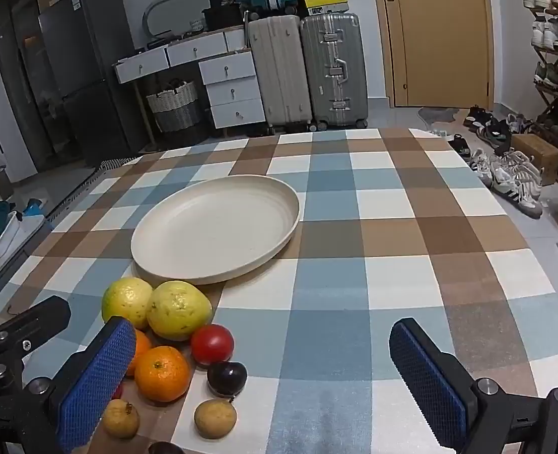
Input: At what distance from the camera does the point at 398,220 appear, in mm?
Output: 331 mm.
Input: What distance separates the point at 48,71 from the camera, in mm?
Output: 1961 mm.
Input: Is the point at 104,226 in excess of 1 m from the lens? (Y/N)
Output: N.
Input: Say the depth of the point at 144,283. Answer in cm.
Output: 24.8 cm.
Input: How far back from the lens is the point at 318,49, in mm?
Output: 1640 mm.
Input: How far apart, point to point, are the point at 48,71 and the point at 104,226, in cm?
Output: 276.8 cm.
